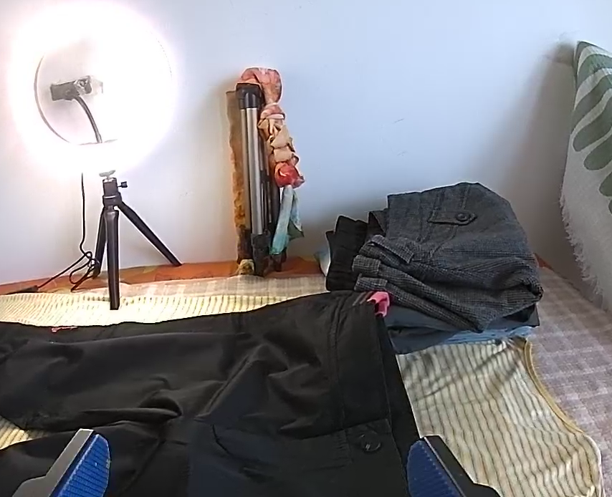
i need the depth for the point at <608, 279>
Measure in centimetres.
57.0 centimeters

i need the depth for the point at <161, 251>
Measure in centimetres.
76.5 centimeters

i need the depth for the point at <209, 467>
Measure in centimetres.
31.1 centimeters

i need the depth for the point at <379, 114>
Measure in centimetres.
71.2 centimeters

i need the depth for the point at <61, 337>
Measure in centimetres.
54.6 centimeters

